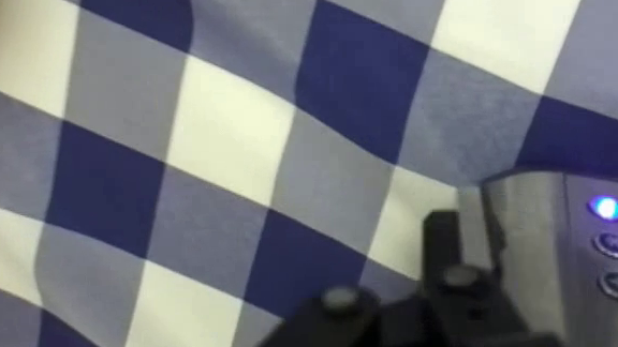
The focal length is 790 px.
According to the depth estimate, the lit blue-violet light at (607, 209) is 23 cm from the camera.
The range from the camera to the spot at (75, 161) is 32 cm.
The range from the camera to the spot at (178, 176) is 31 cm.
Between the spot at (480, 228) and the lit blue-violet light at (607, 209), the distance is 10 cm.
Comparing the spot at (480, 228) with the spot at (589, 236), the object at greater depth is the spot at (589, 236).
